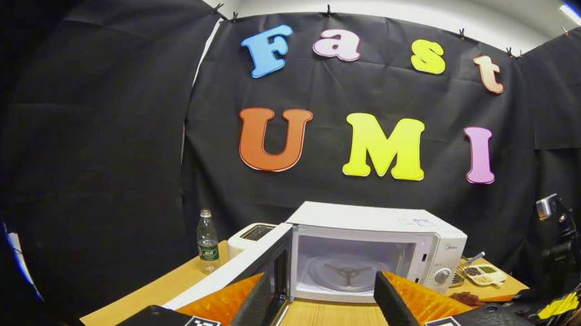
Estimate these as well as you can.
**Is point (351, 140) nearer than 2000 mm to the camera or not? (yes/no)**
Yes.

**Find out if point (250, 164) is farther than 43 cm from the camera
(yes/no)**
Yes.

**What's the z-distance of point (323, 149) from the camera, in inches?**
Roughly 31.8 in.

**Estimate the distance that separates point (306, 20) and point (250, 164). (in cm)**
Roughly 83.6 cm.

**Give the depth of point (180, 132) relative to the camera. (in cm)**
Roughly 83.1 cm.

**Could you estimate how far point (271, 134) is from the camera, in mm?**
Roughly 845 mm.

